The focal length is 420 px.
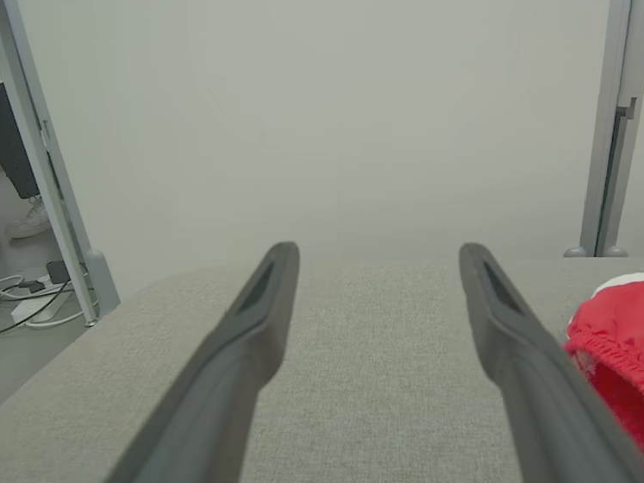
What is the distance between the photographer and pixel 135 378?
0.372 metres

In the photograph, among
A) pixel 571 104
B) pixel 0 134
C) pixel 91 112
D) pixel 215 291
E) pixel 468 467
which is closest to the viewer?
pixel 468 467

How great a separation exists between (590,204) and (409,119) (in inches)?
14.15

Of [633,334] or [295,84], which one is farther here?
[295,84]

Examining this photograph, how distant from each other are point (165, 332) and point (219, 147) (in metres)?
0.469

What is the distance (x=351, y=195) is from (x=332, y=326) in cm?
44.6

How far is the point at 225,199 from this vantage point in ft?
2.846

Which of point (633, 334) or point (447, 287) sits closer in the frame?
point (633, 334)

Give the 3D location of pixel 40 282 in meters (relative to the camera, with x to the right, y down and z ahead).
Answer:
(-0.855, 0.124, 1.452)

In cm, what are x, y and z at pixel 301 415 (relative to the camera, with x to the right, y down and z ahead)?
(-1.2, 11.6, 29.5)

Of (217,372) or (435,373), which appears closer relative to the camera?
(217,372)

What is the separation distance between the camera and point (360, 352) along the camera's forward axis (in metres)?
0.345

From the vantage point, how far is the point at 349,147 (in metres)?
0.759

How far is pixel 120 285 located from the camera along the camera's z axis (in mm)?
1034

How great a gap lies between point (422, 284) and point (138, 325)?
28.8 cm

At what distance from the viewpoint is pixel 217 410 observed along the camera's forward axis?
69 mm

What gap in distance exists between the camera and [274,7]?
2.256 ft

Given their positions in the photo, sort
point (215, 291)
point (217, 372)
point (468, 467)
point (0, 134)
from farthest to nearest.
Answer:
point (0, 134) > point (215, 291) > point (468, 467) > point (217, 372)

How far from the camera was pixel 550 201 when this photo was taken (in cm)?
70.8

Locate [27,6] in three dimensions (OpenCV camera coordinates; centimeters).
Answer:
(-50.8, -40.8, 78.9)

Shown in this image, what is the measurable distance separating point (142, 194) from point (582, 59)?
0.839 m

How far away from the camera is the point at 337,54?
0.695 m

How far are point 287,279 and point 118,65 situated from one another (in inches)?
33.38
